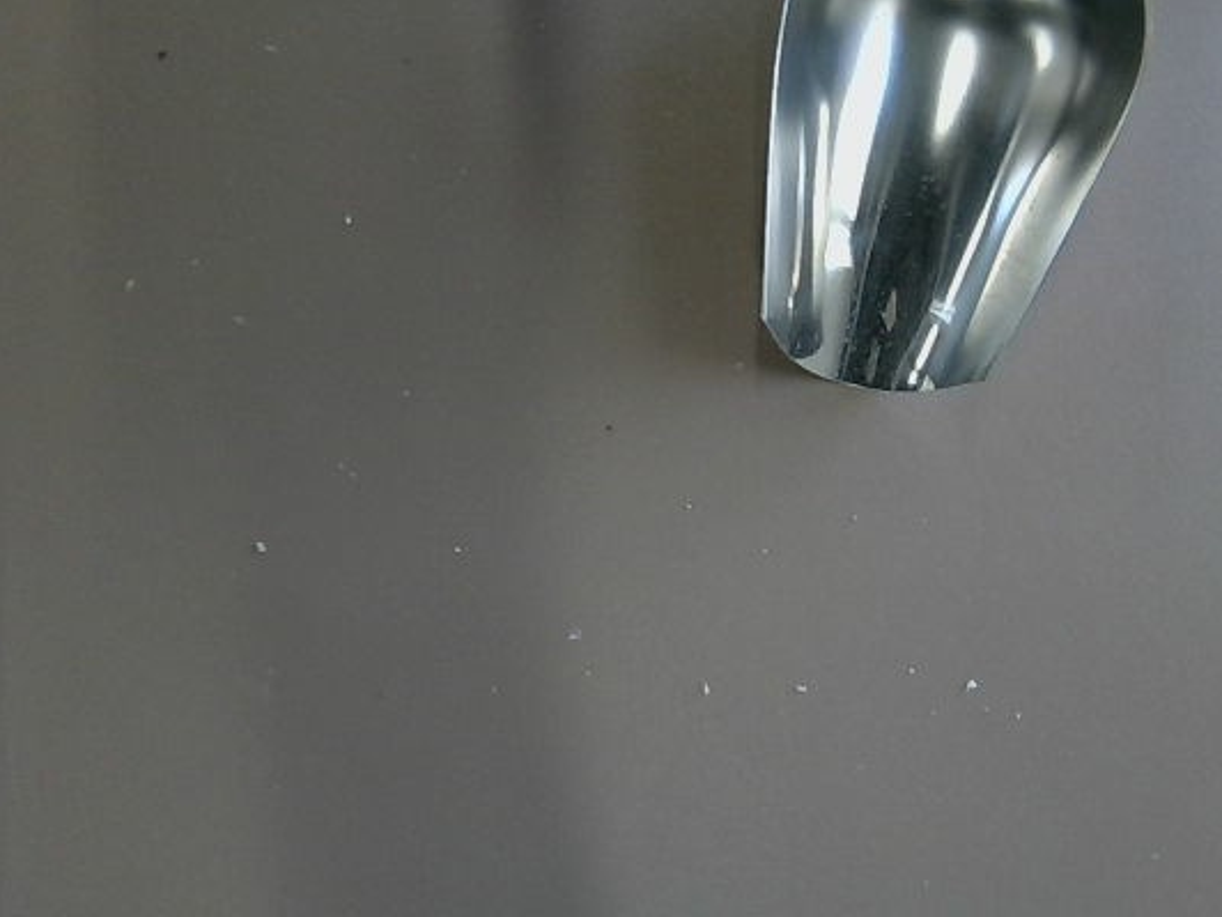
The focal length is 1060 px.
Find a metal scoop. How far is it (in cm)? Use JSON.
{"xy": [965, 26], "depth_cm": 29.2}
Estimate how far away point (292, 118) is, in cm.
30.9
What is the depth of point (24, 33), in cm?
30.3
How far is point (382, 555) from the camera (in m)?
0.315
